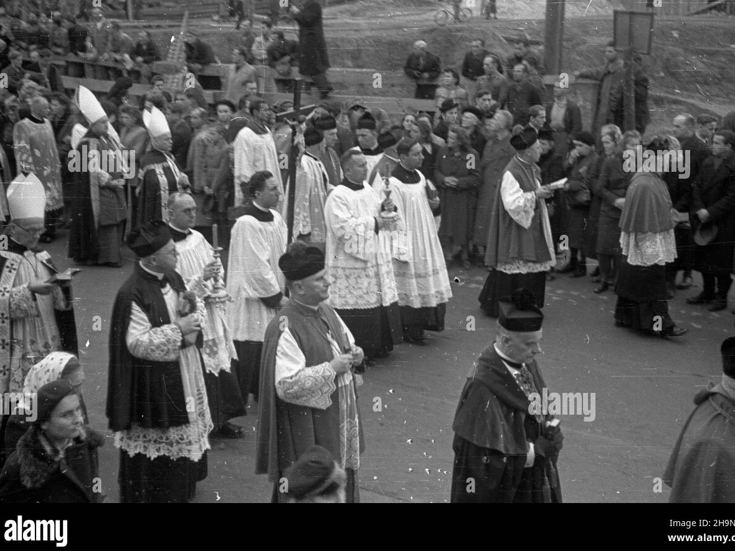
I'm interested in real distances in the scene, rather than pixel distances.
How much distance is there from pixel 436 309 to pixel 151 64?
307cm

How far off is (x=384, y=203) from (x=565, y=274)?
213cm

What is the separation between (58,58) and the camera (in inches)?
292

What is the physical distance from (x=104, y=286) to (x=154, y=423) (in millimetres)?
1934

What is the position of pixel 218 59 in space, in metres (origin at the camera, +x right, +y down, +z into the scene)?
(-1.22, -1.78, 7.79)

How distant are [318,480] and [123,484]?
1.97m

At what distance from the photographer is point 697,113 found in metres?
7.83

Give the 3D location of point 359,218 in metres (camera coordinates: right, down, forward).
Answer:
(-0.06, -0.44, 7.25)

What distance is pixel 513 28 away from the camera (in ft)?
24.1

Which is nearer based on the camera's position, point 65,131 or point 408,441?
point 408,441

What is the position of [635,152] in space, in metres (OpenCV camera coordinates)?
(2.25, -1.03, 7.91)

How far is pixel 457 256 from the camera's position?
8.72 metres

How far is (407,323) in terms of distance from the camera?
303 inches

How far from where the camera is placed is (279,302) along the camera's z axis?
6.39m

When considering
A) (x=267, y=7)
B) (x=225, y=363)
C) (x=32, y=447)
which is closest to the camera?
(x=32, y=447)

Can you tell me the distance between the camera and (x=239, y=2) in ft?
23.8

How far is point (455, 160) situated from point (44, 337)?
13.5ft

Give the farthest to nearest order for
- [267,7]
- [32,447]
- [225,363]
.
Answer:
[267,7]
[225,363]
[32,447]

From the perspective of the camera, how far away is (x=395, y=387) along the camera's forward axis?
660cm

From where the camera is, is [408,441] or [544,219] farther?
[544,219]

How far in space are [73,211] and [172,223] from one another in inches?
76.1

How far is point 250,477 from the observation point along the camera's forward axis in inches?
225
